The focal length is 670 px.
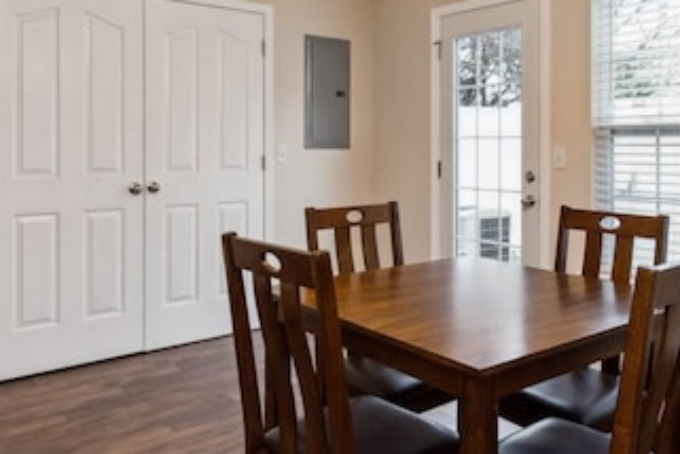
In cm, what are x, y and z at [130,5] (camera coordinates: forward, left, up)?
(371, 116, 124)

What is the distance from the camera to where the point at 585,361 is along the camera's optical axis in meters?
1.63

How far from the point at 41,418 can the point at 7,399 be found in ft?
1.14

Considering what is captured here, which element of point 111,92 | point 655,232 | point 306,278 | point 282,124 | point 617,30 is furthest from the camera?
point 282,124

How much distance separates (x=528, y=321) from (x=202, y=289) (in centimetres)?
277

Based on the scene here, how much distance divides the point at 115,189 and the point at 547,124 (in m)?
2.39

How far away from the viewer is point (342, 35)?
4549mm

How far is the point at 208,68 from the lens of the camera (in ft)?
13.2

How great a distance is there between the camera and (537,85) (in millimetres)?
3507

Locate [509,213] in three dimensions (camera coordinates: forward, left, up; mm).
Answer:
(3786, -985, 85)

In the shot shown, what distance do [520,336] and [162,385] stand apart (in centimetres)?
235

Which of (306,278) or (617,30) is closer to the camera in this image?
(306,278)

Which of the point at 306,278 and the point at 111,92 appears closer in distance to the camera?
the point at 306,278

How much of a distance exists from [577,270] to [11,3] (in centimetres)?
317

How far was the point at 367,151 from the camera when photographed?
478 cm

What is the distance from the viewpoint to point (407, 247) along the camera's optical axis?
177 inches

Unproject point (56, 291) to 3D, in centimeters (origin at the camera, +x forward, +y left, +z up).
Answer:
(370, 146, -31)

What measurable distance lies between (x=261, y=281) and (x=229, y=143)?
8.78 feet

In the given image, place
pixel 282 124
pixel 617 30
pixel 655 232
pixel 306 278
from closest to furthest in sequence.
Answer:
pixel 306 278 → pixel 655 232 → pixel 617 30 → pixel 282 124

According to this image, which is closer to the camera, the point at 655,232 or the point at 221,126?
the point at 655,232

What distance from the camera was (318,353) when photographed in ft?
4.95

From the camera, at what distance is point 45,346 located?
3702mm

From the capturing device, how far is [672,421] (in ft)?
4.69
